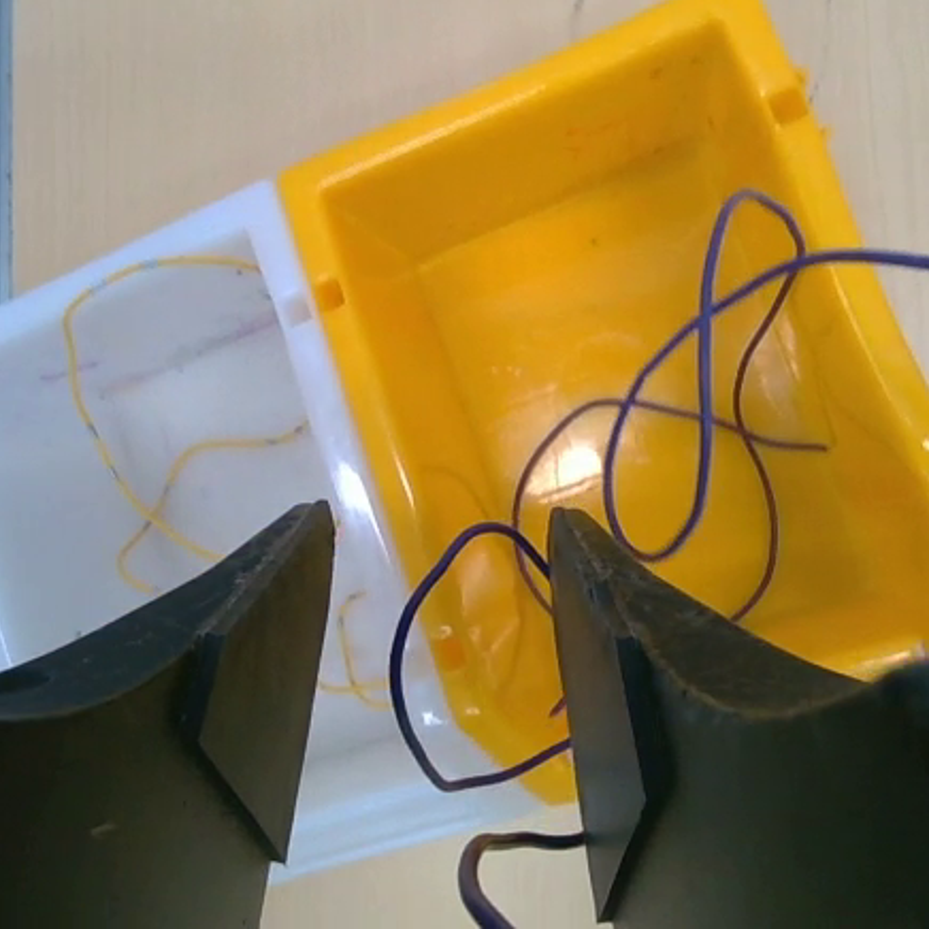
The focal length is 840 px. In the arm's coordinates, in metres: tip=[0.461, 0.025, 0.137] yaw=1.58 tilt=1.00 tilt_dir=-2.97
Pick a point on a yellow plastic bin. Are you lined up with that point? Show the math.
Yellow plastic bin: pixel (499, 248)
Where the gripper would land if it went straight down: (541, 511)
Offset right in the picture ≈ -0.012 m
Offset up in the picture ≈ 0.083 m
Picture right, in the arm's axes = (cos(yaw), sin(yaw)) = (cos(1.58), sin(1.58)) = (-0.009, 1.000)
Picture up, in the arm's axes = (-sin(yaw), cos(yaw)) = (-1.000, -0.009)
Move = offset right × picture right + offset up × picture up = -0.012 × (-0.009, 1.000) + 0.083 × (-1.000, -0.009) = (-0.083, -0.013) m
Goal = tip + move = (0.461, 0.025) + (-0.083, -0.013) = (0.378, 0.012) m
Length of the move = √((-0.083)² + (-0.013)²) = 0.084 m
Lined up (within 0.02 m)? 0.084 ≥ 0.02, so no
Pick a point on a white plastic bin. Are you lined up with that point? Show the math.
White plastic bin: pixel (197, 352)
Where the gripper would land if it went straight down: (541, 511)
Offset right in the picture ≈ -0.113 m
Offset up in the picture ≈ 0.053 m
Picture right, in the arm's axes = (cos(yaw), sin(yaw)) = (cos(1.58), sin(1.58)) = (-0.009, 1.000)
Picture up, in the arm's axes = (-sin(yaw), cos(yaw)) = (-1.000, -0.009)
Move = offset right × picture right + offset up × picture up = -0.113 × (-0.009, 1.000) + 0.053 × (-1.000, -0.009) = (-0.052, -0.113) m
Goal = tip + move = (0.461, 0.025) + (-0.052, -0.113) = (0.409, -0.088) m
Length of the move = √((-0.052)² + (-0.113)²) = 0.124 m
Lined up (within 0.02 m)? 0.124 ≥ 0.02, so no
